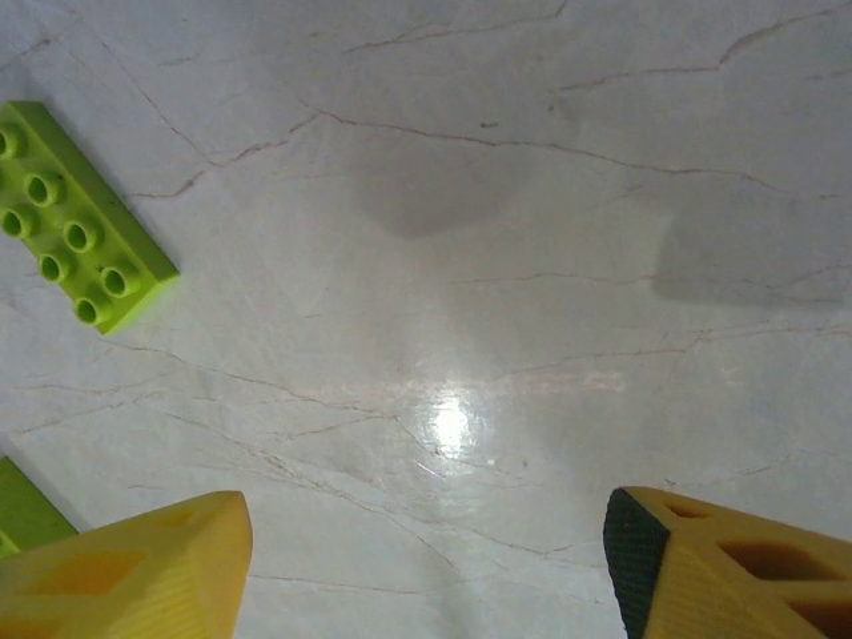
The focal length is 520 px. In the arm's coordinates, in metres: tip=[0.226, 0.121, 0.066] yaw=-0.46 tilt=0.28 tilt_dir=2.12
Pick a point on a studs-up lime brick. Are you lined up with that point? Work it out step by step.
Studs-up lime brick: at (89, 246)
Going straight down, the gripper lands at: (476, 385)
Offset right in the picture ~ -0.107 m
Offset up in the picture ~ 0.040 m
Picture right, in the arm's axes = (cos(yaw), sin(yaw)) = (cos(-0.46), sin(-0.46)) = (0.896, -0.444)
Picture up, in the arm's axes = (-sin(yaw), cos(yaw)) = (0.444, 0.896)
Move = offset right * picture right + offset up * picture up = -0.107 * (0.896, -0.444) + 0.040 * (0.444, 0.896) = (-0.078, 0.083) m
Target = tip + move = (0.226, 0.121) + (-0.078, 0.083) = (0.148, 0.204) m
Length of the move = sqrt((-0.078)**2 + 0.083**2) = 0.114 m
Lined up (within 0.02 m)? 0.114 >= 0.02, so no
